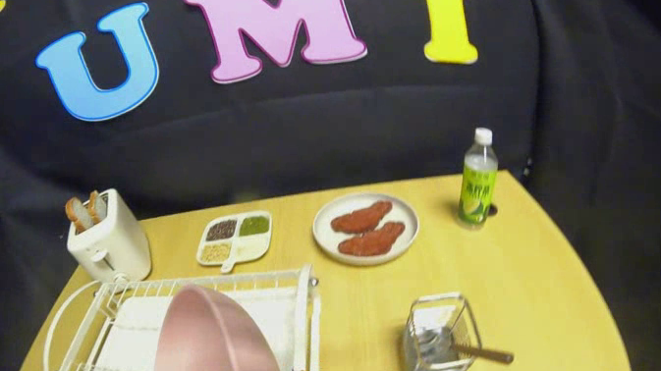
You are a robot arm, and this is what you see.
**Which object has the greater depth, point [232, 98] or the dish rack at [100, 341]? Answer 'can't see it' if you can't see it.**
point [232, 98]

